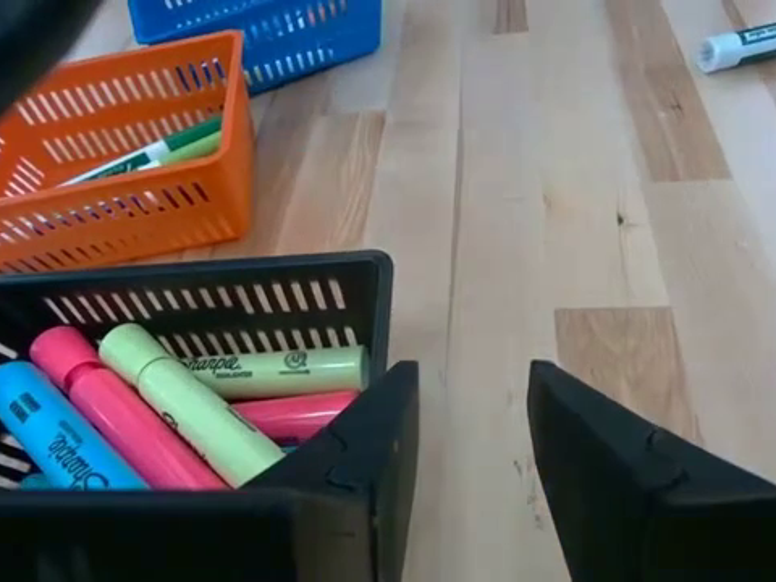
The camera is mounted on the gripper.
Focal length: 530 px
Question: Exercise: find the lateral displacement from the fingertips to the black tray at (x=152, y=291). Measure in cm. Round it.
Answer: Something like 11 cm to the left.

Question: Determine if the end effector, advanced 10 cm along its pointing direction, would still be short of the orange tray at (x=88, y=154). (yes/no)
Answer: Yes.

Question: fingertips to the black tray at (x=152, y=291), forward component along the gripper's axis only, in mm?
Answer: Approximately 76 mm.

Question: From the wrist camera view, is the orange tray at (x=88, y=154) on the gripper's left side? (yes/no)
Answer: Yes.

